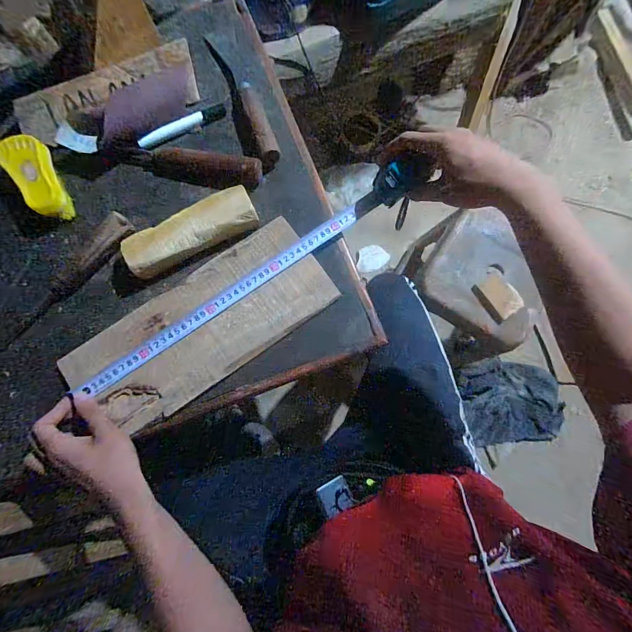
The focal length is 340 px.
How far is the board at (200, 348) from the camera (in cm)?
44.1
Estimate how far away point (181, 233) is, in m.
0.431
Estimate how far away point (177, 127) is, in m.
0.501
